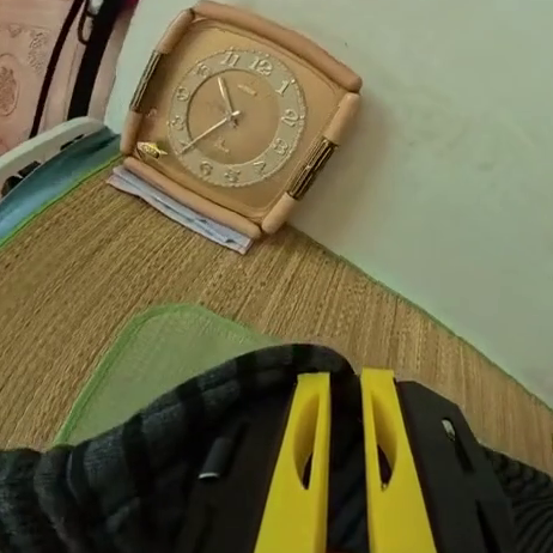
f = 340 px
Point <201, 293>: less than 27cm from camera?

Nope.

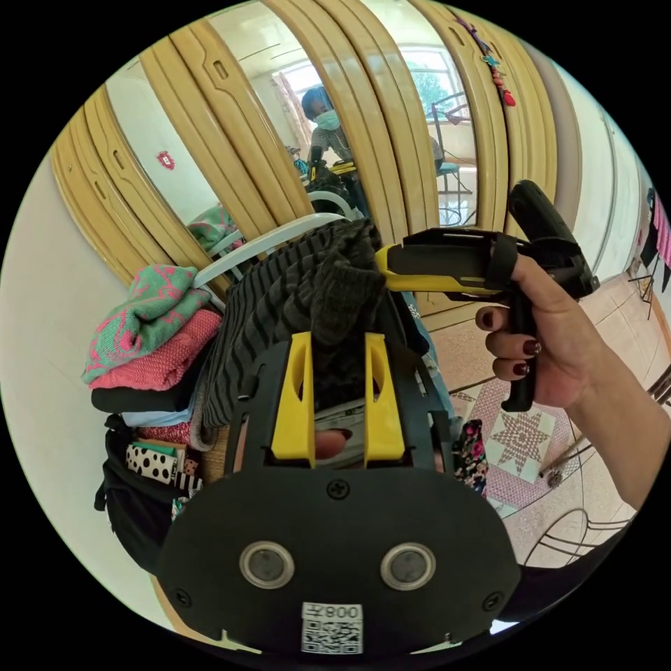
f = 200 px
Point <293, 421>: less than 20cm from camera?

Yep.

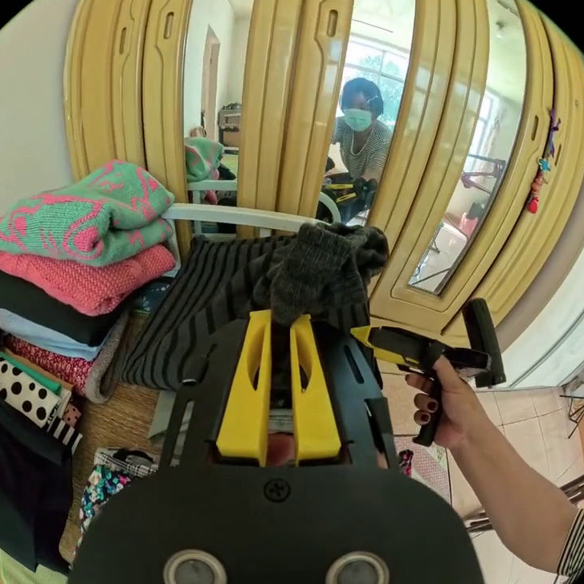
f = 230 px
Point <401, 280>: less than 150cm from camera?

Yep.

